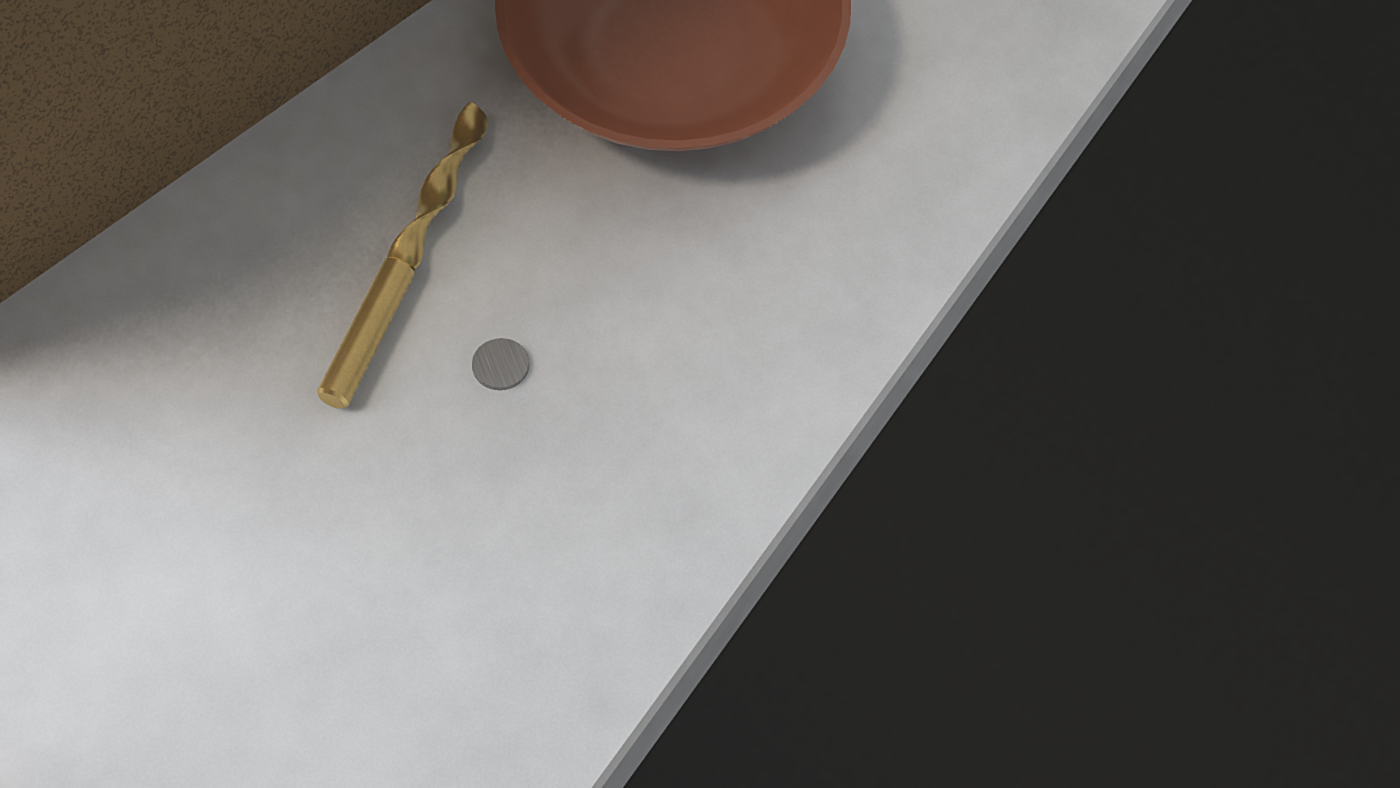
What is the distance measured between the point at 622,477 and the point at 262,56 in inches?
7.37

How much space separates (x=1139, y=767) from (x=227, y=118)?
102.8cm

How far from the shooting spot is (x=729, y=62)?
721 mm

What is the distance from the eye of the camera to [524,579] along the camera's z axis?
632 mm

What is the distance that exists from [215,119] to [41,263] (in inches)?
2.91

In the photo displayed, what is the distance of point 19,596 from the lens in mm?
627

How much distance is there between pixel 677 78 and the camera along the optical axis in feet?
2.353

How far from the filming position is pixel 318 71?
0.716m

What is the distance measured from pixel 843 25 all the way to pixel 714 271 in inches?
3.75

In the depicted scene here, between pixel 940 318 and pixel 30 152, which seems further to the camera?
pixel 940 318

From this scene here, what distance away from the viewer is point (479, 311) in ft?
2.219

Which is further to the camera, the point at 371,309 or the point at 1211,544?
the point at 1211,544

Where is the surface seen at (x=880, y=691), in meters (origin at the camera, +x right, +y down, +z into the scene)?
(0.135, 0.222, 1.553)

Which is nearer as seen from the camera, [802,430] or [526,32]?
[802,430]

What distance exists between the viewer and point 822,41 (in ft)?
2.322

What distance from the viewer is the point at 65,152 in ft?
2.126

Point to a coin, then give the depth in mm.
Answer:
(500,364), 665 mm

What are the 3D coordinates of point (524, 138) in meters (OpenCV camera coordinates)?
(-0.060, -0.087, 0.709)
